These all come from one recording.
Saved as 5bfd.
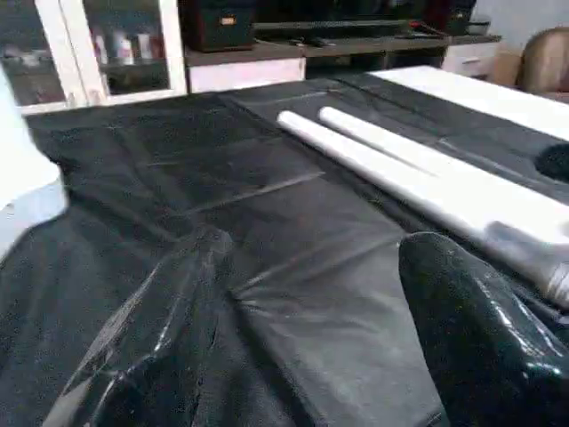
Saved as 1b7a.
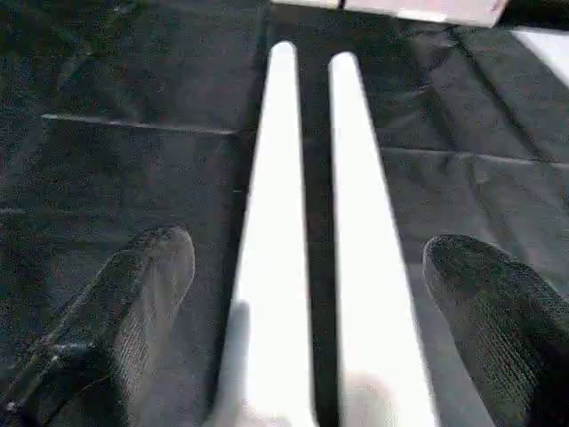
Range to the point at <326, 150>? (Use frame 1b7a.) 30.2 cm
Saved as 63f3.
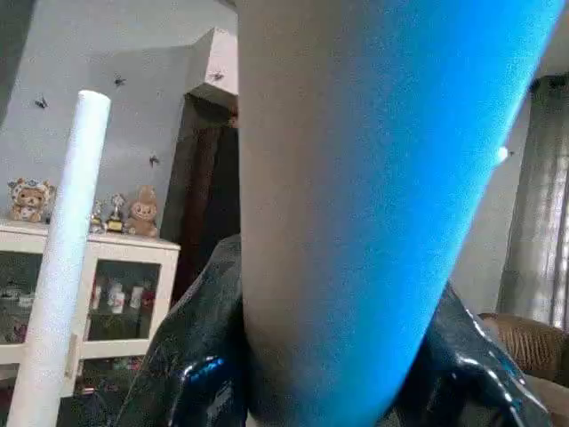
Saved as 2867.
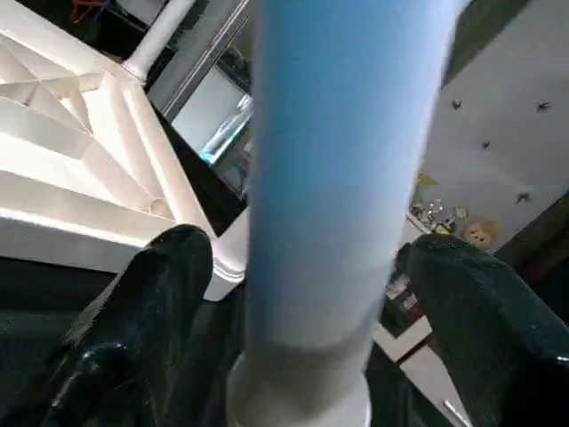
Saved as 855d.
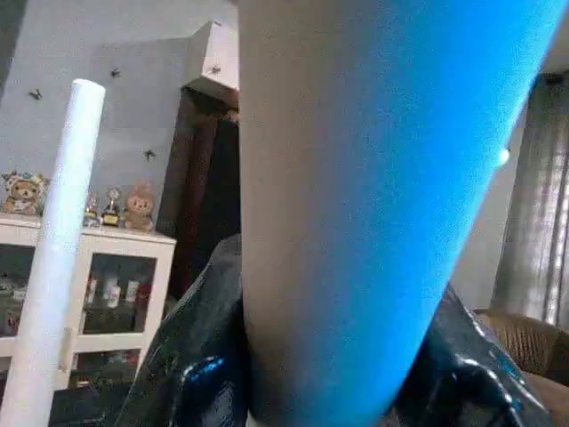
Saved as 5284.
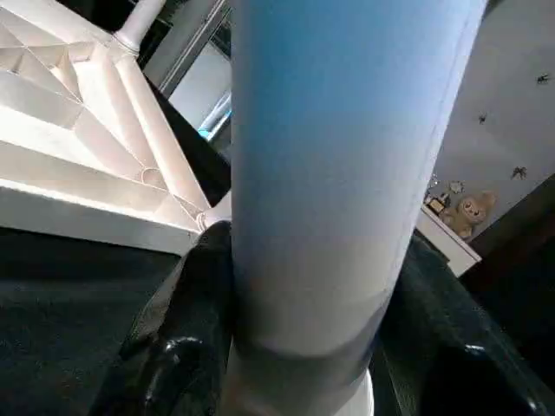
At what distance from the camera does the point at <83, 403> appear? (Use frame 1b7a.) 5.6 cm
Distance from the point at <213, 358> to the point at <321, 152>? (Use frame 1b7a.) 18.7 cm
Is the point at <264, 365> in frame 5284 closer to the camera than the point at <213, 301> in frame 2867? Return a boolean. true
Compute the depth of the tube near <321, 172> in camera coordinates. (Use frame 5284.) 6.0 cm
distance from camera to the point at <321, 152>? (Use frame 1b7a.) 30.0 cm
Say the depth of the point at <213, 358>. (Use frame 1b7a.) 18.8 cm
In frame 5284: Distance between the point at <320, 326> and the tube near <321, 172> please 3.6 cm
